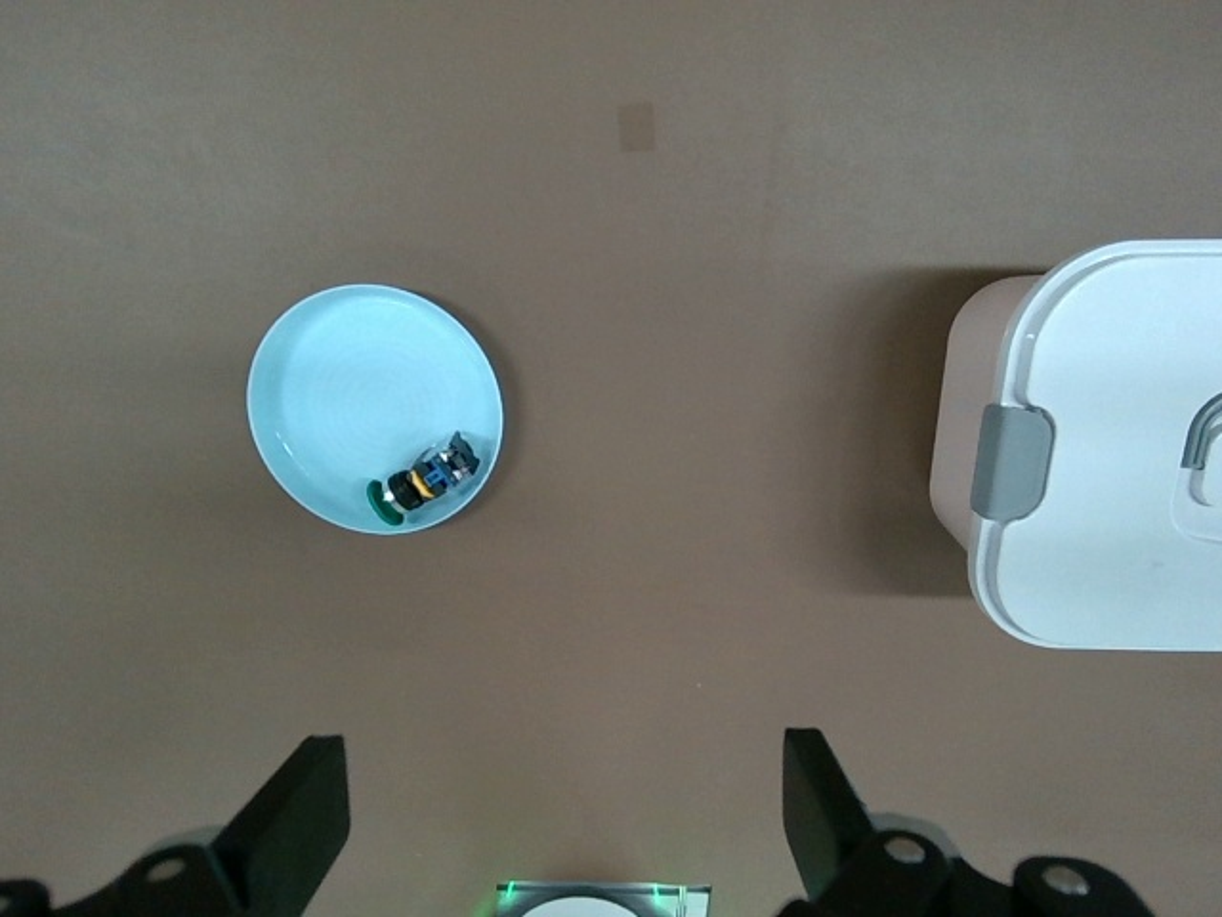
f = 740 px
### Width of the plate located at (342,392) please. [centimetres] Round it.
~19 cm.

